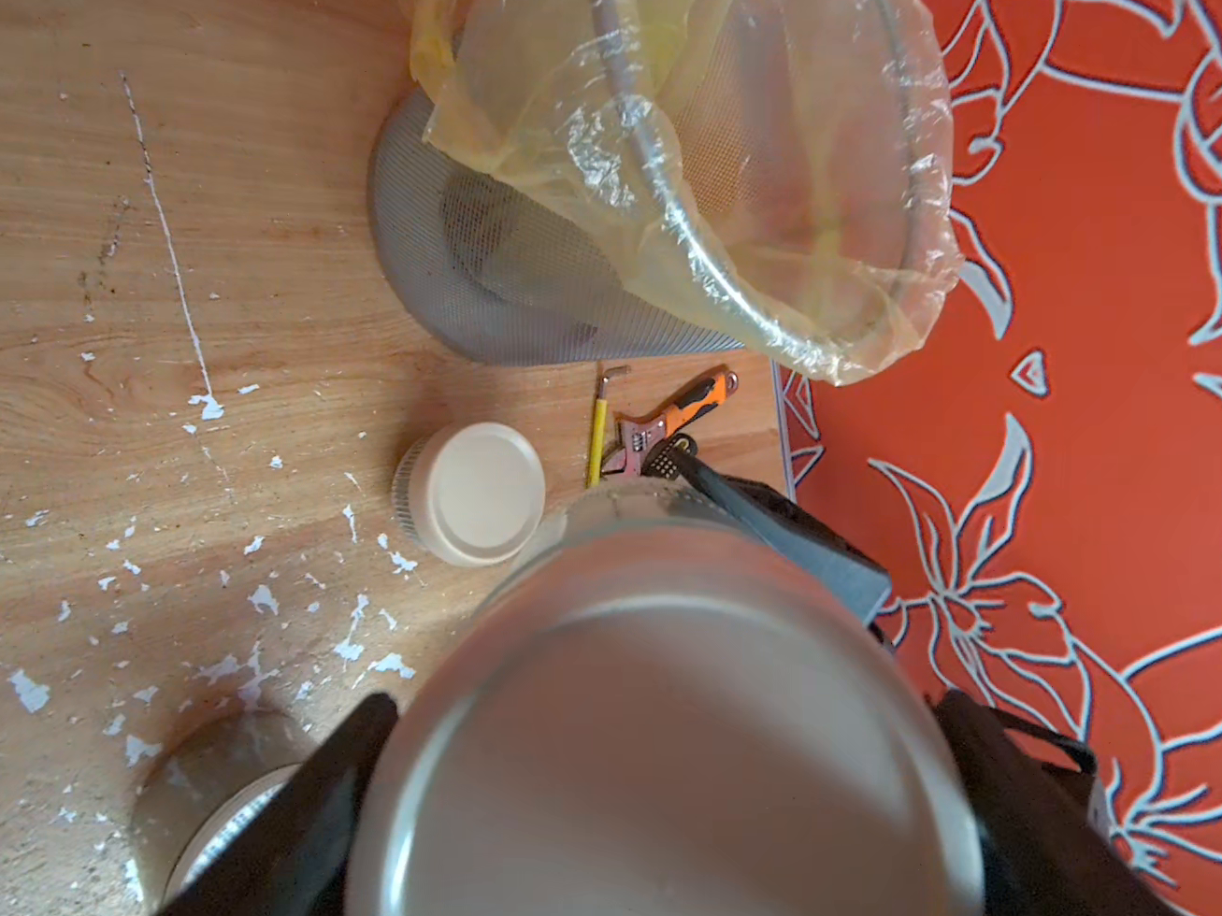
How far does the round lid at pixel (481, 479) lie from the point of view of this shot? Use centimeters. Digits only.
38.0
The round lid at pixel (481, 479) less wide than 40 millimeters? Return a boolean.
false
